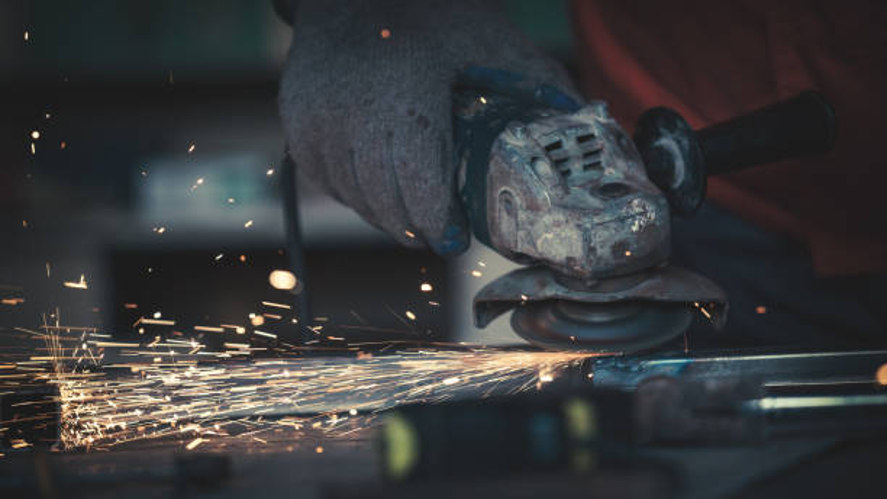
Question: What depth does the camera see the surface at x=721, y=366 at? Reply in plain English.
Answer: The distance between the lens and the surface at x=721, y=366 is 52.7 cm.

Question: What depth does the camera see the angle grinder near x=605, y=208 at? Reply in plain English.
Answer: The distance between the lens and the angle grinder near x=605, y=208 is 47.5 cm.

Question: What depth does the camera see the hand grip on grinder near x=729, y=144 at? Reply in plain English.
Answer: The distance between the lens and the hand grip on grinder near x=729, y=144 is 52.3 cm.

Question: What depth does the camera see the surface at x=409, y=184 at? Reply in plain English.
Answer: The distance between the lens and the surface at x=409, y=184 is 59.7 cm.

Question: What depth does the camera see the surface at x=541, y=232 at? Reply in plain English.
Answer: The distance between the lens and the surface at x=541, y=232 is 49.3 cm.

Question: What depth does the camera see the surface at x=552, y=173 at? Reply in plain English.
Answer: The distance between the lens and the surface at x=552, y=173 is 49.0 cm.

